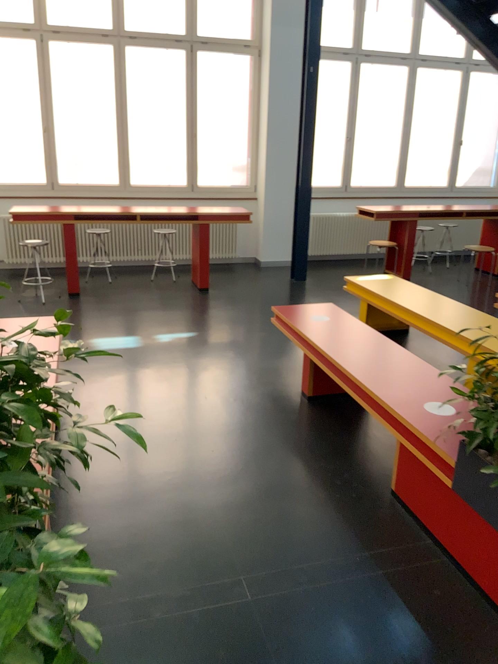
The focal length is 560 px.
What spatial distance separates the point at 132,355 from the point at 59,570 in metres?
3.39

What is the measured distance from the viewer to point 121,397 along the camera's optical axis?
3658mm

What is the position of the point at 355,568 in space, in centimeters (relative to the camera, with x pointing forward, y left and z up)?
(221, -43, -97)

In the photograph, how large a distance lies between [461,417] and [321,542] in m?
0.80

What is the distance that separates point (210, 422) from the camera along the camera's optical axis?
130 inches

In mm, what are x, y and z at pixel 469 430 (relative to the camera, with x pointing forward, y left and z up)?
(2027, -807, -386)

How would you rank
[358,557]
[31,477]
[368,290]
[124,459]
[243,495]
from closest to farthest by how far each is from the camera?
[31,477] → [358,557] → [243,495] → [124,459] → [368,290]

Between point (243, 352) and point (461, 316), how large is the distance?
164 cm

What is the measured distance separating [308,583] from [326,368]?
1278mm

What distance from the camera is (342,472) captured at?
286 centimetres

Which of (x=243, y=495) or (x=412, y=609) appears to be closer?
(x=412, y=609)

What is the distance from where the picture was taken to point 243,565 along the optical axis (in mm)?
2197

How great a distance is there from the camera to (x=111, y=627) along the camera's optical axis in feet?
6.18

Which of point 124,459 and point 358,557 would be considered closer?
point 358,557

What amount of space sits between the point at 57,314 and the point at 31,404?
420mm

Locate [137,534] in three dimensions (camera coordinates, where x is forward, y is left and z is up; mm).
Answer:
(2340, 465, -882)

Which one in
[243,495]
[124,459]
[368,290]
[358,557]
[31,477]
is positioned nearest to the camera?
[31,477]

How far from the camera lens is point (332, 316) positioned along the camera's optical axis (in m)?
3.88

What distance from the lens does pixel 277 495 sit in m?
2.65

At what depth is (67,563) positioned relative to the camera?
98cm

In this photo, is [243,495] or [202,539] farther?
[243,495]

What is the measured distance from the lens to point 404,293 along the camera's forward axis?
4.70 metres

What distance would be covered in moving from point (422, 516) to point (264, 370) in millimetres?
1847
